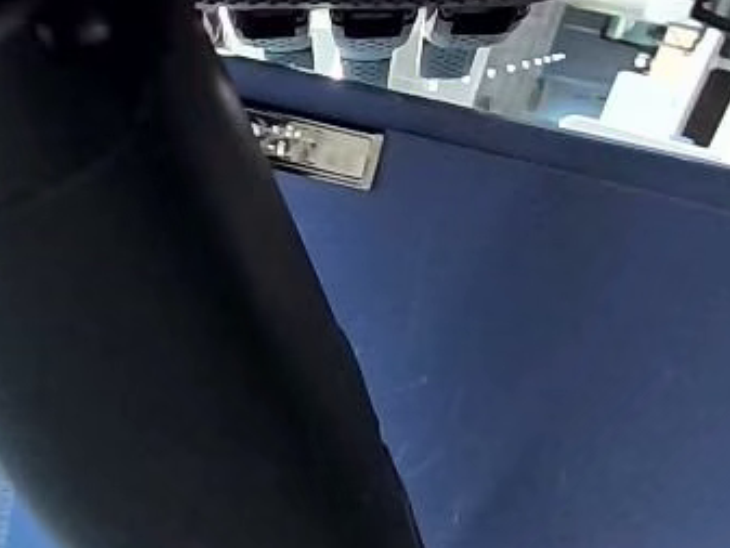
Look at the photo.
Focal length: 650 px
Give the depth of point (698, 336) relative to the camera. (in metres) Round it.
0.14 m

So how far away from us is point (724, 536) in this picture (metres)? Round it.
0.17 m

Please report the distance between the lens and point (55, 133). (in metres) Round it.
0.05 m

